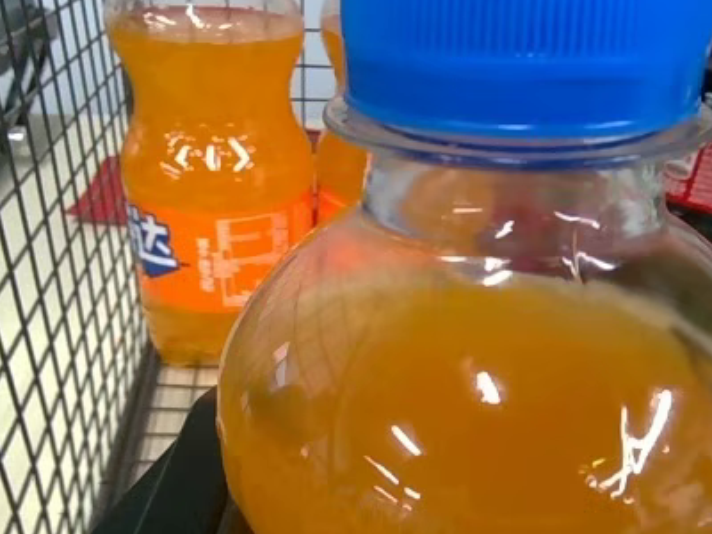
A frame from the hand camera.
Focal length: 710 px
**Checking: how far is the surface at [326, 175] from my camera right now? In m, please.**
0.250 m

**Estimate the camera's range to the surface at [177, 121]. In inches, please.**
9.2 in

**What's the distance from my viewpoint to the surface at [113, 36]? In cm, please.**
23.3 cm

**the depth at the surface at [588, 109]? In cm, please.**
5.6 cm

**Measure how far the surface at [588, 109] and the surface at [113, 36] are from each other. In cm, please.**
21.0 cm

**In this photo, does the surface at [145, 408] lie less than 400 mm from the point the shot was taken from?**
yes

